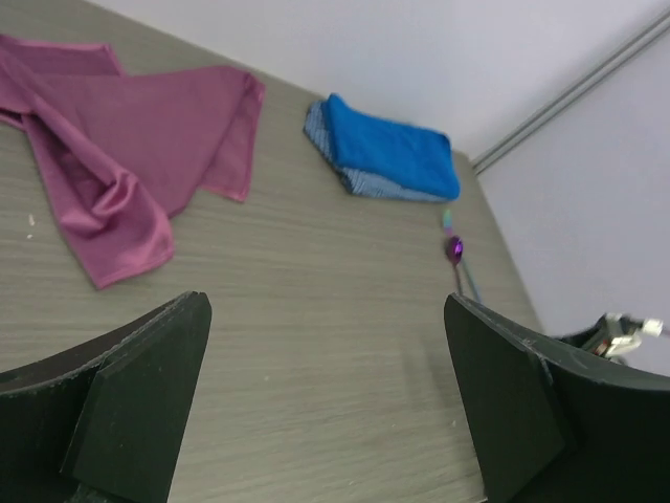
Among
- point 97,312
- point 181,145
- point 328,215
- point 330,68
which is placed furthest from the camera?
point 330,68

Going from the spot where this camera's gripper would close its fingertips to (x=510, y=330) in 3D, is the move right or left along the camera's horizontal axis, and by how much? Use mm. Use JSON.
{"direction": "right", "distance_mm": 48}

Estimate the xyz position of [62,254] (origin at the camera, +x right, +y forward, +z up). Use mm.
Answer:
(-257, 382, 0)

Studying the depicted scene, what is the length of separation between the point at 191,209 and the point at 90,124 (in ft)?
0.462

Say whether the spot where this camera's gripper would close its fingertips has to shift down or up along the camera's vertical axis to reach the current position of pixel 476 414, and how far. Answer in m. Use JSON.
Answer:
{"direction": "down", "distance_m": 0.029}

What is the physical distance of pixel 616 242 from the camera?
2.586ft

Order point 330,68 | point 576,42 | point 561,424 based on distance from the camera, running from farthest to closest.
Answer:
point 576,42, point 330,68, point 561,424

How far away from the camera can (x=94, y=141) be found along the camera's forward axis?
44.2 cm

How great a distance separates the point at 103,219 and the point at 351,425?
347mm

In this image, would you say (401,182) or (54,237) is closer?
(54,237)

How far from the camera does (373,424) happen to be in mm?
487

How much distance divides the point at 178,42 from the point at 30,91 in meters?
0.264

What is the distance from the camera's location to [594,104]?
857 mm

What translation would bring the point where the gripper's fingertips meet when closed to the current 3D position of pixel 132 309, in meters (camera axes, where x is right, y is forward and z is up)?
(-0.193, 0.245, -0.036)

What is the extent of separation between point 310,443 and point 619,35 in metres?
0.921

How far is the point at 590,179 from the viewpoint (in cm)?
84.2

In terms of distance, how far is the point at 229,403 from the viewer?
1.325 ft

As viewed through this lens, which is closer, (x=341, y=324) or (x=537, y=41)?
(x=341, y=324)

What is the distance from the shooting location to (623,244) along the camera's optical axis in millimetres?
778

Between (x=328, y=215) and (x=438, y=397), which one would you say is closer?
(x=438, y=397)

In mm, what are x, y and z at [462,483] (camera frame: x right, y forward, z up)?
(161, 519, -293)

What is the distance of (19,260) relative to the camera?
1.181 feet

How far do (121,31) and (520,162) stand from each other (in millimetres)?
850

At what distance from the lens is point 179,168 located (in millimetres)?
488

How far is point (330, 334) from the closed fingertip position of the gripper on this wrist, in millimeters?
376

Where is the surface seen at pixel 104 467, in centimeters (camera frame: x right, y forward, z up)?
(-4.6, 8.1, -4.3)

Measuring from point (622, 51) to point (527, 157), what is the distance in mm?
263
